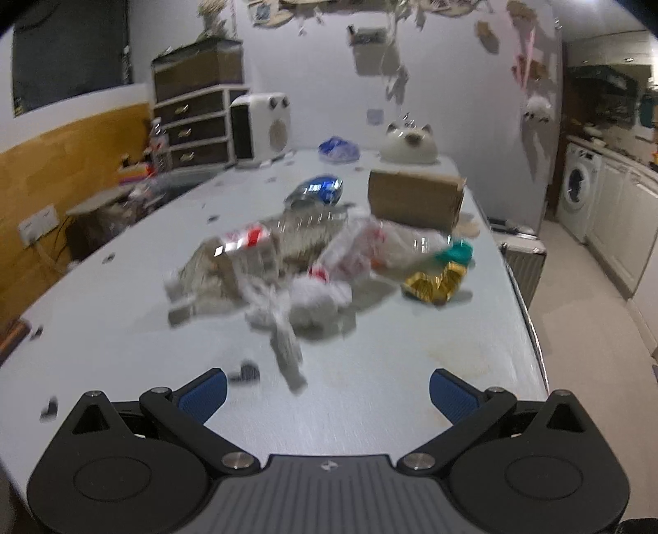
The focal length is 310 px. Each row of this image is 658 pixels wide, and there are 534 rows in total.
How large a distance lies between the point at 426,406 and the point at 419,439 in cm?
2.9

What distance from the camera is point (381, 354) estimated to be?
25.2 centimetres

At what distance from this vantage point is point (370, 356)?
0.823ft

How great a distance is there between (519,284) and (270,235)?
0.918 meters

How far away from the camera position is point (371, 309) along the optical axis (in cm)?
30.1

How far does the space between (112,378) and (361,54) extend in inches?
43.70

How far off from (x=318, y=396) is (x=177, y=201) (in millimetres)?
650

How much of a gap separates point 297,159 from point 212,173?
0.283 m

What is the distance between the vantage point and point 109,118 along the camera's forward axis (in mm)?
850

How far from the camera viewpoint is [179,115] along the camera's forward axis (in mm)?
839

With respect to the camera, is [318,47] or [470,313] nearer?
[470,313]

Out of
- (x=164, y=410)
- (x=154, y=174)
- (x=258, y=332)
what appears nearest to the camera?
(x=164, y=410)

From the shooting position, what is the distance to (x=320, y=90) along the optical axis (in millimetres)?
906

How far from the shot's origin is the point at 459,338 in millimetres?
261

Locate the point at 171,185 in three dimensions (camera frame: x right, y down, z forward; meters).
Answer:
(-0.553, -0.403, 0.923)

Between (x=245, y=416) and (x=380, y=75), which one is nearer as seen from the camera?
(x=245, y=416)

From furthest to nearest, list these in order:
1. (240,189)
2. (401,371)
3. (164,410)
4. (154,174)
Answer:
(154,174)
(240,189)
(401,371)
(164,410)

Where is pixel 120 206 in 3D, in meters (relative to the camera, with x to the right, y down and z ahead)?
(-0.653, -0.297, 0.769)

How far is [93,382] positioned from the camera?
0.735ft

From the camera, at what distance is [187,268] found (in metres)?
0.296

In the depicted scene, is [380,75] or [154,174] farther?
[154,174]

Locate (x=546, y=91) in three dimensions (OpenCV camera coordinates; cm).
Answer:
(73.6, -70.9, 65.4)

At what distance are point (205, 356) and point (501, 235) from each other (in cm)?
97.4
